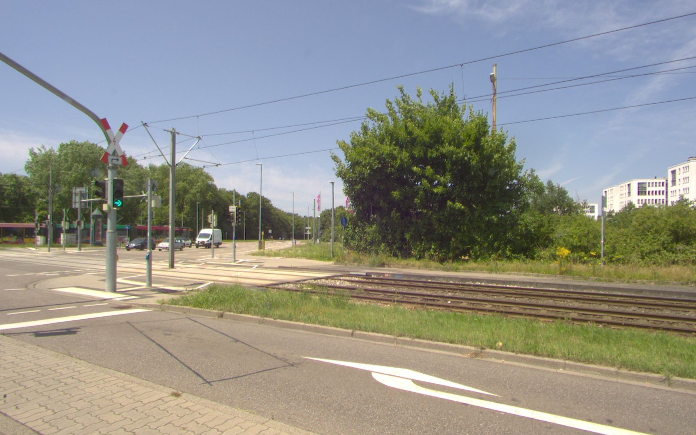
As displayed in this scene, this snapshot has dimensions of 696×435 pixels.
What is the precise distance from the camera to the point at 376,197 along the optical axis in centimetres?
2673

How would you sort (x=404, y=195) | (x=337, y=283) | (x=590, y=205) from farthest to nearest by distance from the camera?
(x=590, y=205)
(x=404, y=195)
(x=337, y=283)

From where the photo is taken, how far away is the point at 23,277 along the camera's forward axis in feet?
46.6

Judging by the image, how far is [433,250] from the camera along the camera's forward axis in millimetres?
23961

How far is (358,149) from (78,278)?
664 inches

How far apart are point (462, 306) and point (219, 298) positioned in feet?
21.1

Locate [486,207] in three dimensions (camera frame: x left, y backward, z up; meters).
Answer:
(-8.50, -24.44, 0.58)

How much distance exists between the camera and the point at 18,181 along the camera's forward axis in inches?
2682

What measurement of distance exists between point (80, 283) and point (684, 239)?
25.2 meters

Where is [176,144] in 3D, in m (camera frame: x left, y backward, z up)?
(9.24, -21.45, 3.79)

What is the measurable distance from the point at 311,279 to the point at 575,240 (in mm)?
14019

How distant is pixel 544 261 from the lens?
2083 cm

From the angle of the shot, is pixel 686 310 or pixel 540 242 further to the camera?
pixel 540 242

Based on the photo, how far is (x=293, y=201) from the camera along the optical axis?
216 ft

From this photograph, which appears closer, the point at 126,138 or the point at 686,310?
the point at 686,310

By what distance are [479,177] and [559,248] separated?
5.42m

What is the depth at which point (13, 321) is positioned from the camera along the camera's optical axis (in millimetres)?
6922

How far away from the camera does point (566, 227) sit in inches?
914

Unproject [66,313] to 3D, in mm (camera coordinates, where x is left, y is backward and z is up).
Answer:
(5615, -7784, -1841)

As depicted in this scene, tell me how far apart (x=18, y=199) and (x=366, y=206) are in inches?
2858

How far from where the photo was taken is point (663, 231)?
18662mm

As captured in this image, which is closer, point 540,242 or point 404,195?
point 540,242

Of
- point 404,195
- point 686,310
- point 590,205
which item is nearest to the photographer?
point 686,310
